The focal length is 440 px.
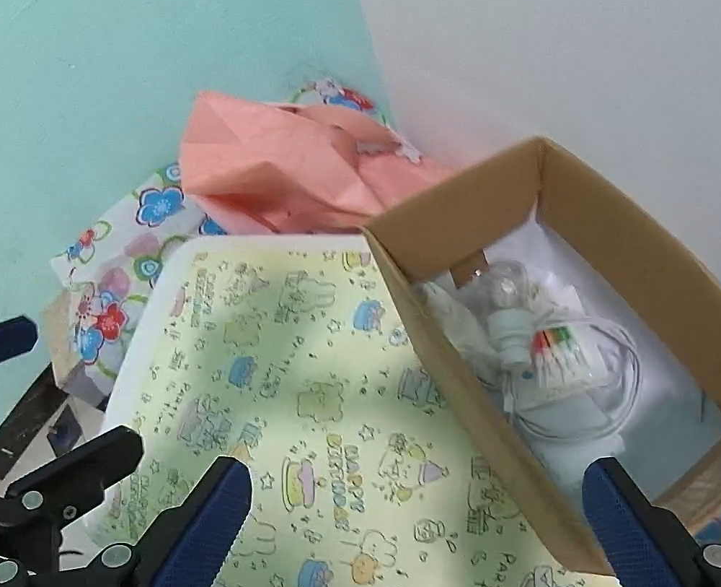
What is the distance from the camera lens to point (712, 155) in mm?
237

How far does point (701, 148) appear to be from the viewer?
24.3 cm

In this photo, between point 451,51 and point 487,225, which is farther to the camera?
point 451,51

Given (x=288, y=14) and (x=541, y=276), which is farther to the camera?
(x=288, y=14)

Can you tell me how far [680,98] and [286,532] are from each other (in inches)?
17.87

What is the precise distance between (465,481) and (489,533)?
0.048m

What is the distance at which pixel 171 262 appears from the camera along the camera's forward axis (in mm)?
511

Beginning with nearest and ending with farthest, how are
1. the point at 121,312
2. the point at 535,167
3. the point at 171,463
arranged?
the point at 535,167 → the point at 171,463 → the point at 121,312

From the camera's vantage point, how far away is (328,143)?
17.10 inches

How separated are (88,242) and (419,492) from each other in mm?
584

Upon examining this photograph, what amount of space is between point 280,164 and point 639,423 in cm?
38.1

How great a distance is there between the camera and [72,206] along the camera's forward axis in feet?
1.897

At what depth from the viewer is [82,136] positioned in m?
0.523

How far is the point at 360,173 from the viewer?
0.500m

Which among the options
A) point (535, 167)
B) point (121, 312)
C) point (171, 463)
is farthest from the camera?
point (121, 312)

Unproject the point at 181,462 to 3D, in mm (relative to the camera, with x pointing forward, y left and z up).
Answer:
(370, 172, -152)

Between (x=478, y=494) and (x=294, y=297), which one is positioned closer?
(x=478, y=494)

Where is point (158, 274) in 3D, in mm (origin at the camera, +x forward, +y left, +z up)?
(553, 272, 30)

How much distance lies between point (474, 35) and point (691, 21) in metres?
0.217

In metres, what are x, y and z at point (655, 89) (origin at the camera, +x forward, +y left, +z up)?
(0.249, -0.210, 0.158)

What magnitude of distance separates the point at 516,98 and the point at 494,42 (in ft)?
0.194

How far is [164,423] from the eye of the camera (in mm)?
398

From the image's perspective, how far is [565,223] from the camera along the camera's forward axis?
0.275m
